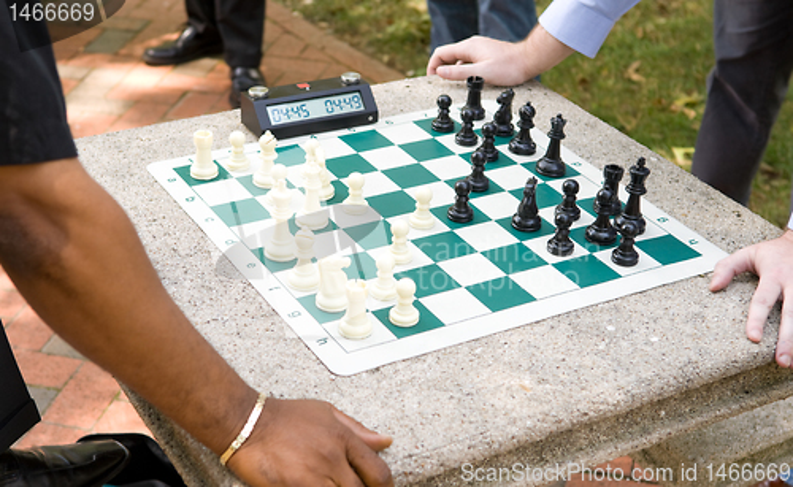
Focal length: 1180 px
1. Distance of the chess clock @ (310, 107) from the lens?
Looks like 148 cm.
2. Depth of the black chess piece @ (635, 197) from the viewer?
Close to 129 cm.
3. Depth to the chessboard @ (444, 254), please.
125 cm or so.
